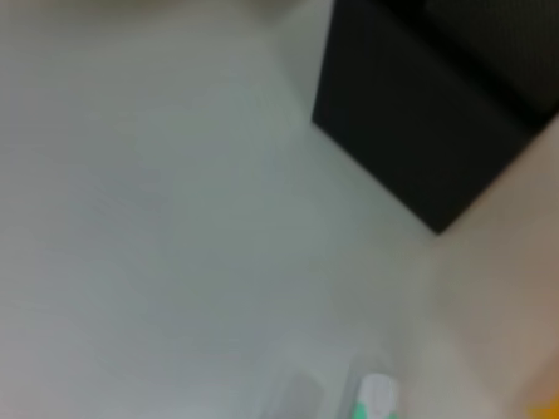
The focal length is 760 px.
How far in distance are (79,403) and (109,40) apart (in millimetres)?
145

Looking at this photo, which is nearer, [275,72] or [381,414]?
[381,414]

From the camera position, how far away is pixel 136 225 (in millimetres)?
297

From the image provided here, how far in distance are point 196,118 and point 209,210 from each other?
3.9 cm

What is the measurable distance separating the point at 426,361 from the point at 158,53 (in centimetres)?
16.5

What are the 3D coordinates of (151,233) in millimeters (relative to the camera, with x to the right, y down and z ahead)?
(-49, 10, 296)

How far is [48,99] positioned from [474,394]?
202 millimetres

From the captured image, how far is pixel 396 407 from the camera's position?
0.280 meters

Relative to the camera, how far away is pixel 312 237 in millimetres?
298

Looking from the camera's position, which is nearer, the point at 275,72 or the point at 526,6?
the point at 526,6

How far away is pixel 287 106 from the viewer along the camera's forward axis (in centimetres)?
31.4

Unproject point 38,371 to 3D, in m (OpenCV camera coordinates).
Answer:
(-0.087, 0.059, 0.279)

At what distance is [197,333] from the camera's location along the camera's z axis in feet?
0.937

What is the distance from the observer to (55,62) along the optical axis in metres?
0.316

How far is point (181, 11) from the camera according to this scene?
32.5 cm

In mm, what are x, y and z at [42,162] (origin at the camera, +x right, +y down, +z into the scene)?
(-92, -18, 303)

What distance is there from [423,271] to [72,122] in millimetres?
151

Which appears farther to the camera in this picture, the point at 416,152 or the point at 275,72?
the point at 275,72

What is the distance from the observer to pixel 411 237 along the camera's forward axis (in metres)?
0.300

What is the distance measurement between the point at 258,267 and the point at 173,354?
0.045 meters

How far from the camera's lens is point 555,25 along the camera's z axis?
0.260 metres
